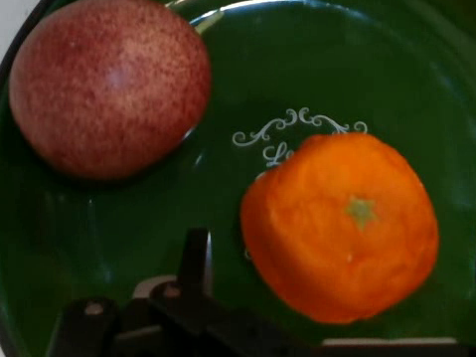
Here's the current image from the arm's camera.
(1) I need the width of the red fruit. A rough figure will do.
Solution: I'd estimate 6 centimeters.
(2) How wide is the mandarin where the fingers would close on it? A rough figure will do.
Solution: Looks like 6 centimeters.
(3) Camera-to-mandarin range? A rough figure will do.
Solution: It's about 18 centimeters away.
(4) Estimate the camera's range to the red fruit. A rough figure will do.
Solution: It's roughly 18 centimeters from the lens.
